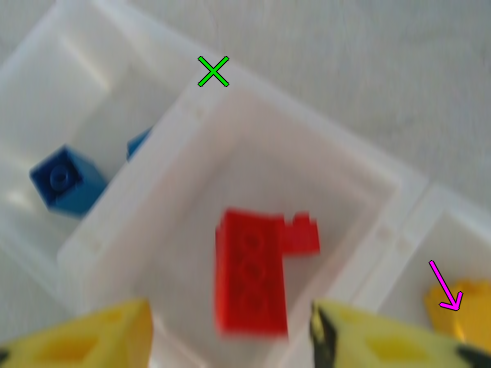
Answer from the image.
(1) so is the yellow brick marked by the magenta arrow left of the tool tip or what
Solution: No.
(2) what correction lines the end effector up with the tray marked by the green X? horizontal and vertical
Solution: Left: 0.008 m, up: 0.056 m.
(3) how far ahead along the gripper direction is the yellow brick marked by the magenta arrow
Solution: 0.065 m.
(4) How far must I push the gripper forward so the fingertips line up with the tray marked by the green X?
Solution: 0.123 m.
